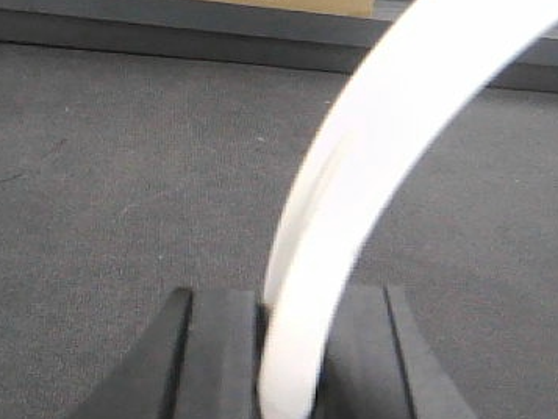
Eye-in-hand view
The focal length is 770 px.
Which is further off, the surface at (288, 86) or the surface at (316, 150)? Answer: surface at (288, 86)
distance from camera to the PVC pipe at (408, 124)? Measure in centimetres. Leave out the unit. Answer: 8.8
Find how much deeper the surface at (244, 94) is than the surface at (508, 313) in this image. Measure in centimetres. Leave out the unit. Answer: 22.1
